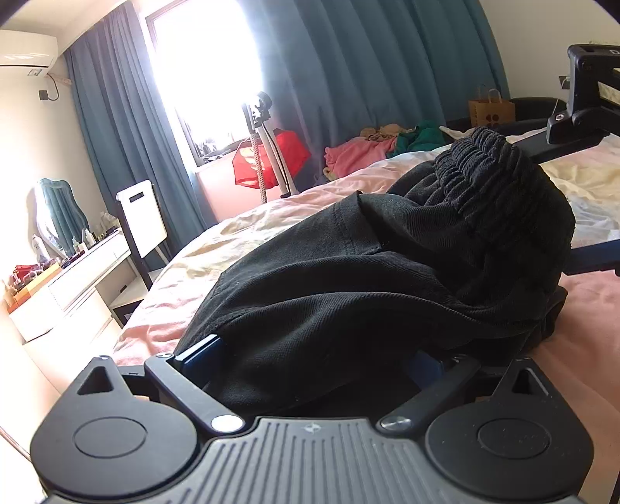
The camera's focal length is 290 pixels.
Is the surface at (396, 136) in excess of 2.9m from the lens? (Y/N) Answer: N
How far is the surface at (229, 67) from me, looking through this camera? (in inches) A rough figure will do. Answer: 64
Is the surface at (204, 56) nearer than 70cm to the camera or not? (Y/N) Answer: N
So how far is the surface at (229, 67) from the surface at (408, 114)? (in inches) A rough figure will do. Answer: 51
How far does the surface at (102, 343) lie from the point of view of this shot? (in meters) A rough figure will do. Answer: 1.12
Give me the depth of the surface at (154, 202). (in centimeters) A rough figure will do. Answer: 150
